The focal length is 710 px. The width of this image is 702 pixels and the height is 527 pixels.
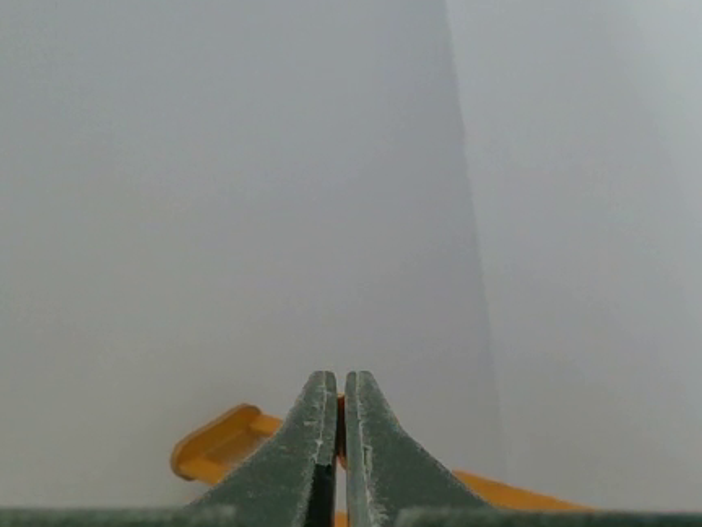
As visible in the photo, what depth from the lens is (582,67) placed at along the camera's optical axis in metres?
0.567

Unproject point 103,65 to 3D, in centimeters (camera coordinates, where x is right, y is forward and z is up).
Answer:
(-21.9, 63.4, 17.4)

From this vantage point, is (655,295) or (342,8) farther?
(342,8)

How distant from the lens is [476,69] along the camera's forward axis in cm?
71.7

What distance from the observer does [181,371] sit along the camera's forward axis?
71.7 centimetres

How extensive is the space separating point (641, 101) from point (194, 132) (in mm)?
386

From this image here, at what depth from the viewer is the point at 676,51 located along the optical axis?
18.61 inches

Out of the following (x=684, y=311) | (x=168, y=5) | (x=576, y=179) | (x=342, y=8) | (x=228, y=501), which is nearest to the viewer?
(x=228, y=501)

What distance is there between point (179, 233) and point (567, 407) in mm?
418

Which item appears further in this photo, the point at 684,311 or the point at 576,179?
the point at 576,179

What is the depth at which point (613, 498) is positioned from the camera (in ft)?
2.112

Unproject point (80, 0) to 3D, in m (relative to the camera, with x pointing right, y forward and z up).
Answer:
(-0.232, 0.618, 0.224)

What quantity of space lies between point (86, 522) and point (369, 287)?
71.9cm

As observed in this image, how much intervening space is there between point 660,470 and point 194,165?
0.492 metres

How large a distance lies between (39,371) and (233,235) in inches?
9.08

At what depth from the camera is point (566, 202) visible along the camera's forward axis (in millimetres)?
622

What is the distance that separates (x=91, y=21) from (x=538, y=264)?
46.2cm

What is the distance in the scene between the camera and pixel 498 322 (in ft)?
2.590

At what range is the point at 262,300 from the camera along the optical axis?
2.373 feet

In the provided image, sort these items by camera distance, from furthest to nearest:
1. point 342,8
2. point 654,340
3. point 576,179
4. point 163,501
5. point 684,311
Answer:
point 163,501 → point 342,8 → point 576,179 → point 654,340 → point 684,311

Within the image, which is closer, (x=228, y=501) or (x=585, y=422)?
(x=228, y=501)

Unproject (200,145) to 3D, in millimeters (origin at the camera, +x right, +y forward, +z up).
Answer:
(-141, 672, 110)

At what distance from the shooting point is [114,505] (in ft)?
2.393
